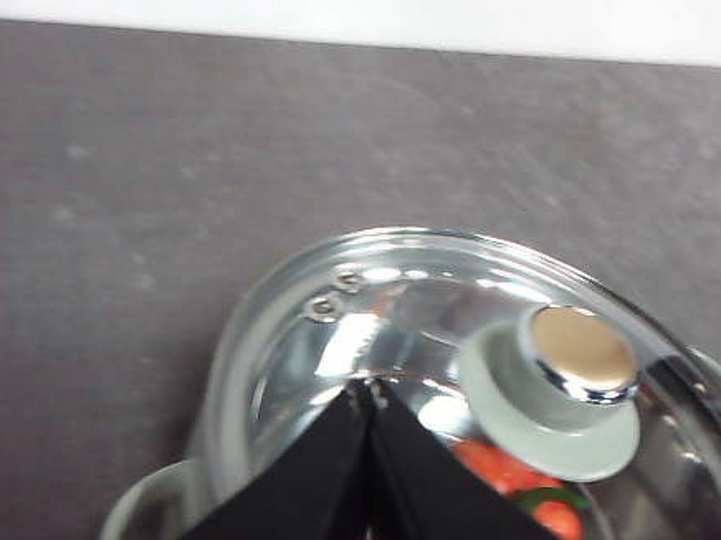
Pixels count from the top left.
How far does the surface at (306,58) lie from the point of view of this shot (cm)? Digits only. 77.9
Is the gap between the camera and the surface at (288,9) smaller than 44 centimeters? Nope.
How far is the surface at (591,198) beyond the surface at (159,357) as seen from the camera (cm)? Digits only. 27.2
